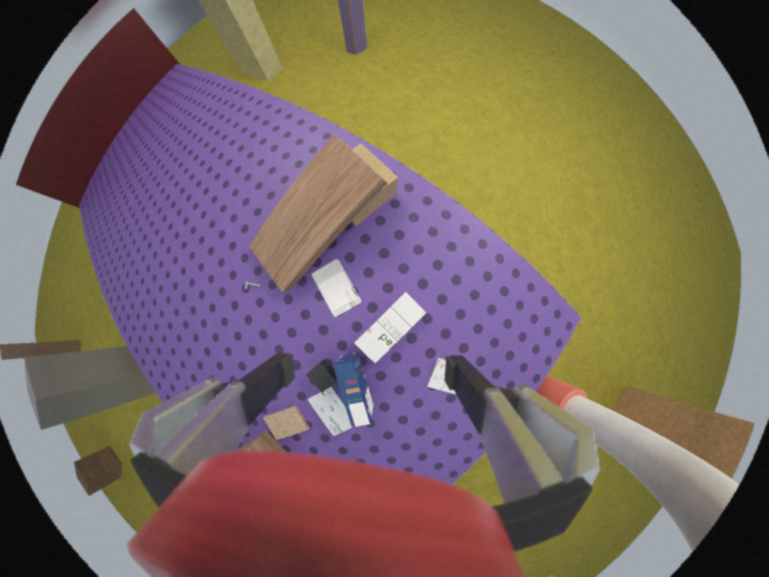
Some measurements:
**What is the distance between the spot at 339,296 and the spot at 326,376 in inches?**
5.4

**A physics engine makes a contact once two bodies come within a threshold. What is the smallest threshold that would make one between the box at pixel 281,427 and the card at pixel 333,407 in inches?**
1.1

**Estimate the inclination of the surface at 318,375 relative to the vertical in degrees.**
90

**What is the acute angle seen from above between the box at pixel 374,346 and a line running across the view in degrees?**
45

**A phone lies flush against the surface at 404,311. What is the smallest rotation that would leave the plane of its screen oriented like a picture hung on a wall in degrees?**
90

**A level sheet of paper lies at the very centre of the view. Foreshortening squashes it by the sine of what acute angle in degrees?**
86

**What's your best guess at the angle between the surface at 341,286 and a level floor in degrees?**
0

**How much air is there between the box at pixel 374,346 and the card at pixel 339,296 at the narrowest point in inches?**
1.6

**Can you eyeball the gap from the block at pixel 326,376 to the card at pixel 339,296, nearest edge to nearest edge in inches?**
3.0

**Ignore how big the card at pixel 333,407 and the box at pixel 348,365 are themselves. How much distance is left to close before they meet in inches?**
0.7

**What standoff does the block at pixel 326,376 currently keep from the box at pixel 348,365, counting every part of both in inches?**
0.5

